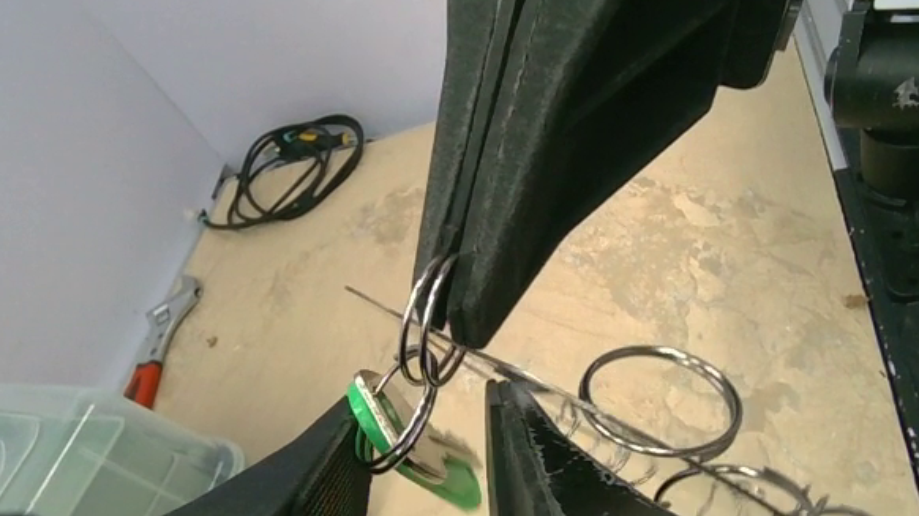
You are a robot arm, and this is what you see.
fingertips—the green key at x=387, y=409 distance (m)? 0.022
